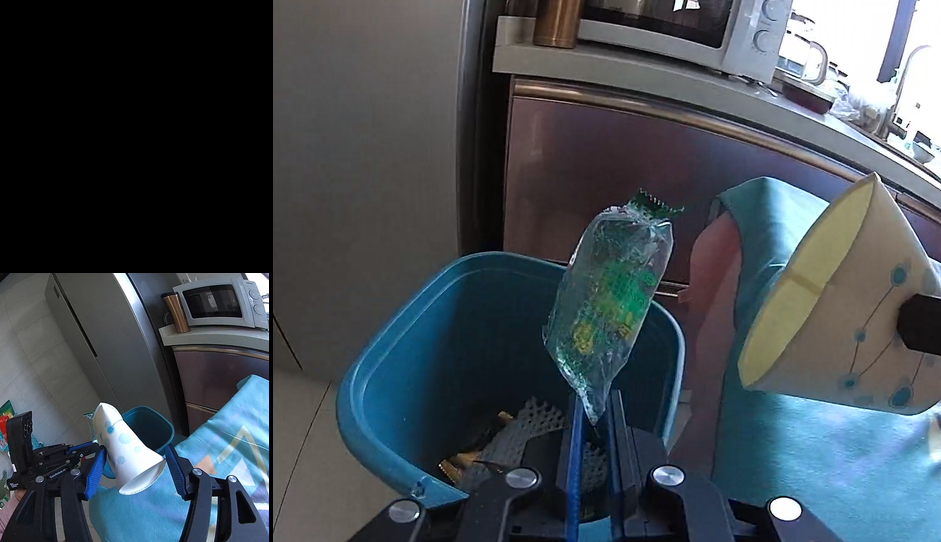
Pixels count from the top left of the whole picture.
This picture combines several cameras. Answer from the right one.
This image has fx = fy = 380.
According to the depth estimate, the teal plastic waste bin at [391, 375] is 21.9 cm from the camera.
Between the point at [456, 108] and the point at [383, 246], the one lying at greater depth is the point at [383, 246].
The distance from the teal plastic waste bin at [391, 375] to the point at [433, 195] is 33.9 cm.
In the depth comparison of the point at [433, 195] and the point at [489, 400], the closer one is the point at [489, 400].
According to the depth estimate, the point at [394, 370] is 22.2 cm from the camera.
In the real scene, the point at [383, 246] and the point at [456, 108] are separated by 26.4 cm, point to point.
